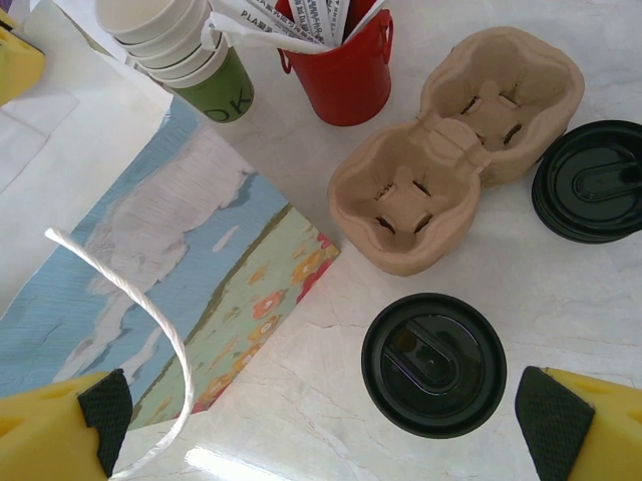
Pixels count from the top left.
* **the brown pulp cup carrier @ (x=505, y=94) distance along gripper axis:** 30 centimetres
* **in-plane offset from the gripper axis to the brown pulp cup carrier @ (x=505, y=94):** 16 centimetres right, then 4 centimetres up
